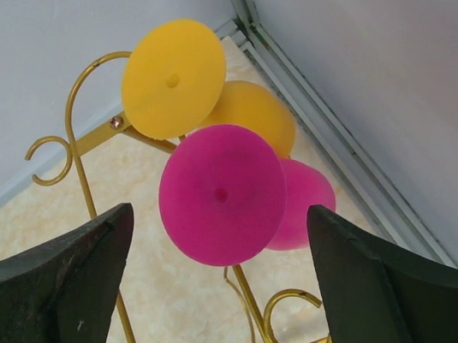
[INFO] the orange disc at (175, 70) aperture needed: 7.4cm
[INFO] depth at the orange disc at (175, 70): 20.3cm
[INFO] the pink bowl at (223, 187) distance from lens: 17.9cm
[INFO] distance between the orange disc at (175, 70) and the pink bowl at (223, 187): 7.9cm
